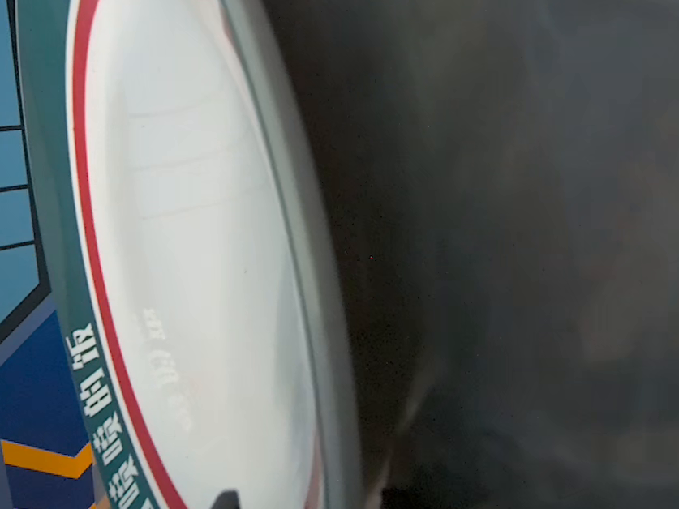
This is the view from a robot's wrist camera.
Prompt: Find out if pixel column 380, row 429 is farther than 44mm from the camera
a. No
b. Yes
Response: b. Yes

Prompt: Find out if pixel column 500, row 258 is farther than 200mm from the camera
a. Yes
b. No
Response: b. No

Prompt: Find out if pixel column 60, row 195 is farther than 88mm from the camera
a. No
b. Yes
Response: b. Yes

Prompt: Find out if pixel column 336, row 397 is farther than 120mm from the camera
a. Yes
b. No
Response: b. No

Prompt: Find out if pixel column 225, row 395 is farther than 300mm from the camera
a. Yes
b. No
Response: b. No

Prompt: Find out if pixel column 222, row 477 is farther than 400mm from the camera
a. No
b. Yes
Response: a. No

